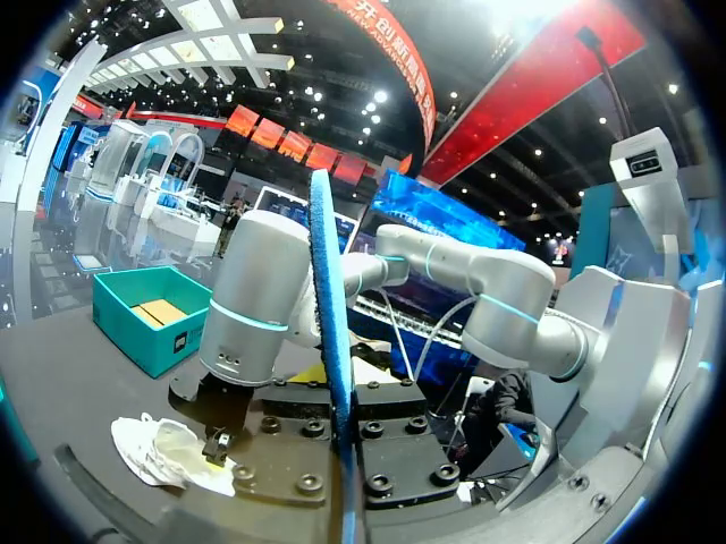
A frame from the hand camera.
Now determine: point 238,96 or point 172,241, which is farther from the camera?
Point 238,96.
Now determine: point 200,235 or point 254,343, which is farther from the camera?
Point 200,235.
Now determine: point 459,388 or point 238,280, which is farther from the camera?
Point 459,388.
